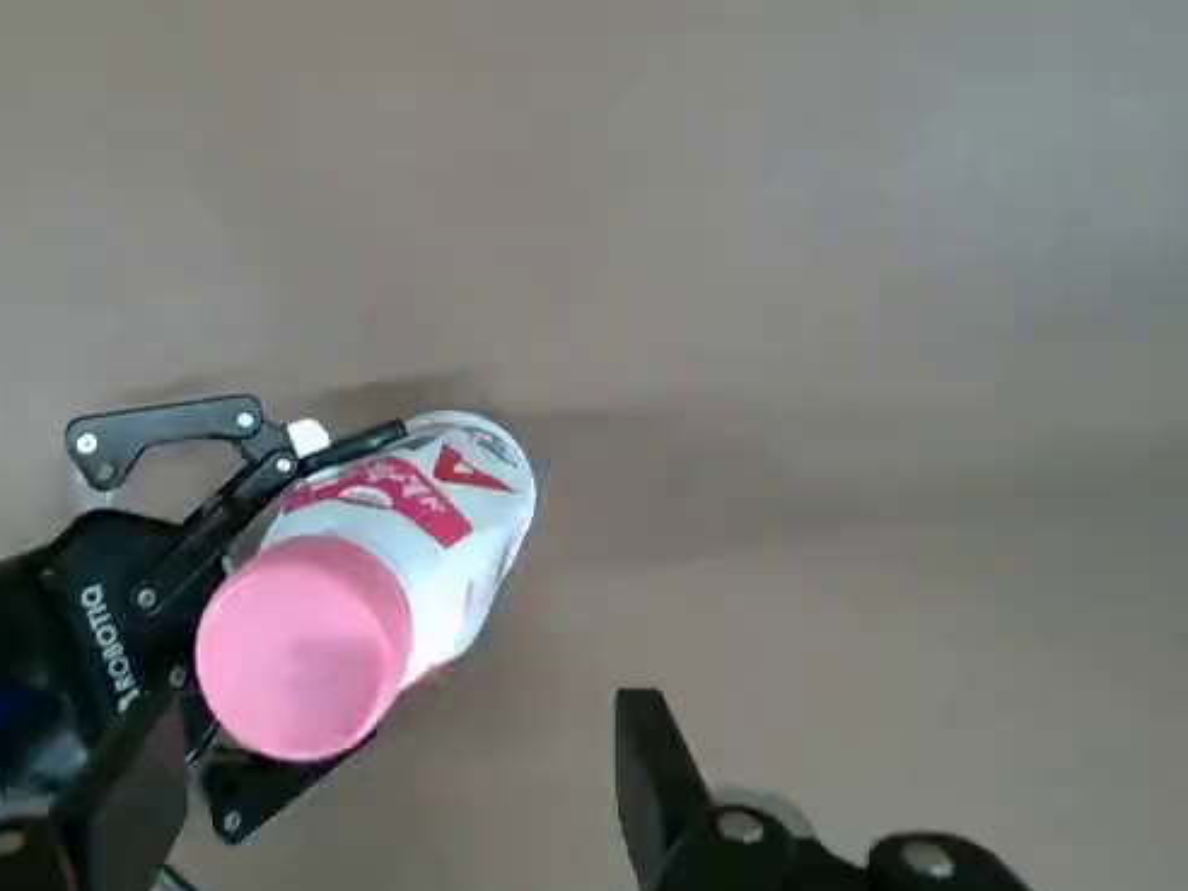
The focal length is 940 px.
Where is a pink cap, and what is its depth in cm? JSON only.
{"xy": [305, 633], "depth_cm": 16.6}
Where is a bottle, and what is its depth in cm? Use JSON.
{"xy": [370, 585], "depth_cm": 17.0}
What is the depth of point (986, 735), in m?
0.345
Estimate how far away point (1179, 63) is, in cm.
32.2
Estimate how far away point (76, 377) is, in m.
0.388
